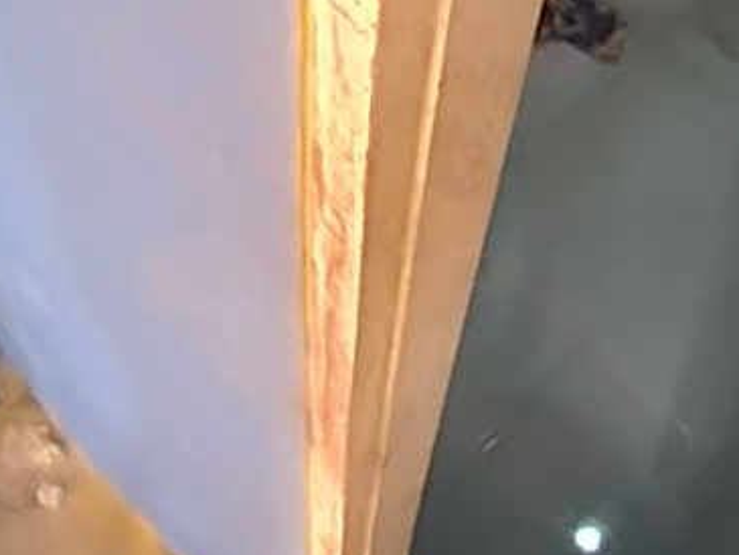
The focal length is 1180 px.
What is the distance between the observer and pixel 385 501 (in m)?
1.022

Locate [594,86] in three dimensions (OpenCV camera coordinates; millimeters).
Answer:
(494, -419, 2642)

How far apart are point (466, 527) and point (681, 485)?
458 millimetres

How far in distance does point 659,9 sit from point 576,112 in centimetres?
27.7

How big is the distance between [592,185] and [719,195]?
267mm

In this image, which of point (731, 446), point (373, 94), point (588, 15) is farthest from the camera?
point (588, 15)

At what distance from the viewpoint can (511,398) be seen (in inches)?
100.21

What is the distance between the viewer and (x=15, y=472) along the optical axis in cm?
209.4

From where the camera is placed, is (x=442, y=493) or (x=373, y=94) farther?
(x=442, y=493)

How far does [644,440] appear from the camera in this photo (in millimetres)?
2424

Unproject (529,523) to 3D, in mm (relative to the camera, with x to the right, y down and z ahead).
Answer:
(336, 517, 2471)

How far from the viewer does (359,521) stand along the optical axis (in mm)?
1039

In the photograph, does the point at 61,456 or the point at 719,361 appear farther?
the point at 719,361

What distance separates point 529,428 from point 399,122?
2.043 m

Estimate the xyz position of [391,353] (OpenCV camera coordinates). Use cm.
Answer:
(1.4, 4.7, 73.6)

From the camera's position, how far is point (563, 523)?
2.444 m

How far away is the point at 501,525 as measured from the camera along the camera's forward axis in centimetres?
250.1

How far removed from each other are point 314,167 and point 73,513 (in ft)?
5.344

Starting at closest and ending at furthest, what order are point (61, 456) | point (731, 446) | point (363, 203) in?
1. point (363, 203)
2. point (61, 456)
3. point (731, 446)

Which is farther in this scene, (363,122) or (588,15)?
(588,15)

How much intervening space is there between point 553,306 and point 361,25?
2132mm

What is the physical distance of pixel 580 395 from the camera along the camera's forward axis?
2.484 m

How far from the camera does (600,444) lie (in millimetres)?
2448
